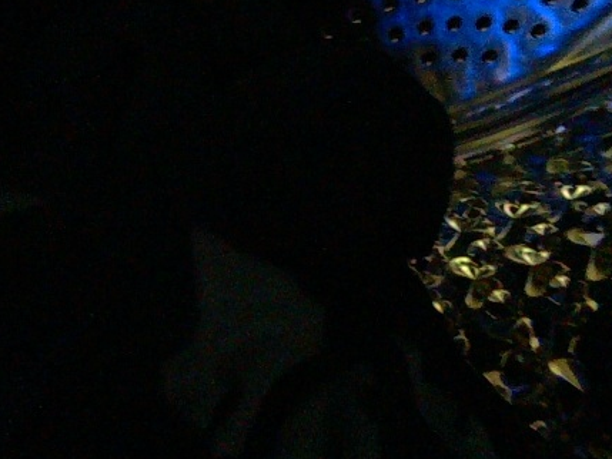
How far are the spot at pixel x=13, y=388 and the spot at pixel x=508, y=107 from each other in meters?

0.340 metres.

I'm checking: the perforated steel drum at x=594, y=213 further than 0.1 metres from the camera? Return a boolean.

True

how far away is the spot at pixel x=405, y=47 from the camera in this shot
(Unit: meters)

0.346 metres.

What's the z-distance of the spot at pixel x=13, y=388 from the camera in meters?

0.074 metres.

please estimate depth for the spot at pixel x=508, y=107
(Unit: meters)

0.355 metres.

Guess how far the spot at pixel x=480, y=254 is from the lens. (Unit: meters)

0.322 metres.

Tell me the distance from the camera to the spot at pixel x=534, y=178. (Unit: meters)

0.335 metres.

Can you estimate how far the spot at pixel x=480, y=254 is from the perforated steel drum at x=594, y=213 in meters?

0.062 metres.

